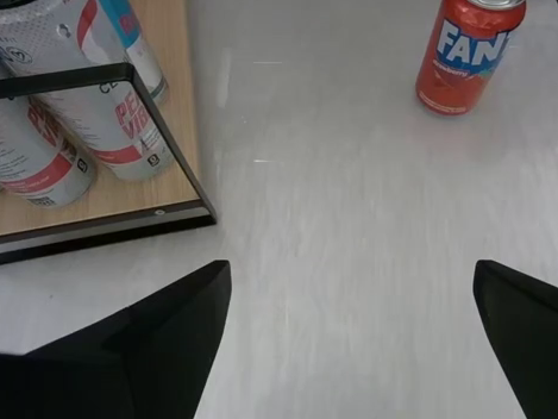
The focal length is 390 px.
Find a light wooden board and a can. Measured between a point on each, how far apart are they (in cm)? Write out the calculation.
Light wooden board: pixel (2, 216), depth ≈ 28.9 cm
Can: pixel (481, 14), depth ≈ 28.8 cm
Offset in the image plane ≈ 39.3 cm
Depth offset = 28.9 − 28.8 = 0.1 cm
Distance = √(offset in the image plane² + depth offset²) = √(39.3² + 0.1²) = 39.3 cm
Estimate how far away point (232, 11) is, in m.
0.454
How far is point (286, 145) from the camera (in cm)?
37.3
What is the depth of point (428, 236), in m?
0.333
